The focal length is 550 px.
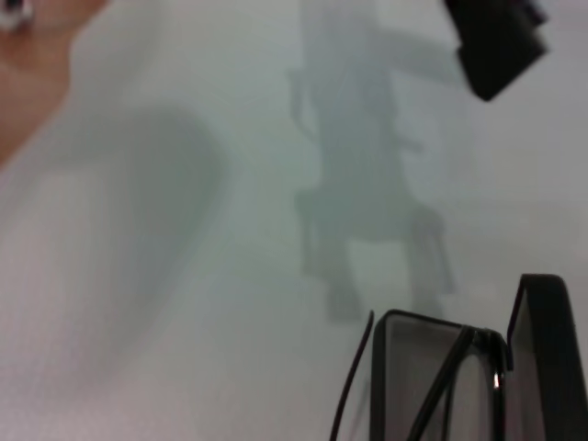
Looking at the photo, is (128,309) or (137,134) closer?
(128,309)

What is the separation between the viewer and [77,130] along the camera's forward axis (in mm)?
320

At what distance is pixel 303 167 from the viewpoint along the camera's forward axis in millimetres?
354

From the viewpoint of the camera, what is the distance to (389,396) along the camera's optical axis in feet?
0.895

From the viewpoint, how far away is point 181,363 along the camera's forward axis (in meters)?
0.268

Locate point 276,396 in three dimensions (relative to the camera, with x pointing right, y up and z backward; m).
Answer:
(-0.012, -0.085, -0.272)

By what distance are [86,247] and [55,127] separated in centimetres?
8.0

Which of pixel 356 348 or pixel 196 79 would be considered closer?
pixel 356 348

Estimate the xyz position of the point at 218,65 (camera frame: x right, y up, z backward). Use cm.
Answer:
(-5.6, 10.7, -38.0)

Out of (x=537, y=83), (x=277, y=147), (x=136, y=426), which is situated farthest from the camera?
(x=537, y=83)

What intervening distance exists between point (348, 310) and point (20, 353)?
0.162 metres

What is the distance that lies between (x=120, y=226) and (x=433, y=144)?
0.224 m

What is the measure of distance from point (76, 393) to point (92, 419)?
0.044ft

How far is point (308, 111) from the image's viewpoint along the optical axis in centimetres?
38.2

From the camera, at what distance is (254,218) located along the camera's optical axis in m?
0.323

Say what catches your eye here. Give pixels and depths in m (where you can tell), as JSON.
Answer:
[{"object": "case tray", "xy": [396, 377], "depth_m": 0.280}, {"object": "lid", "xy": [551, 359]}, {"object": "glasses", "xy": [441, 385]}]

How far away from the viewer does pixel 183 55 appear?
0.376 meters

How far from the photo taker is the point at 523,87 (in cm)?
46.8
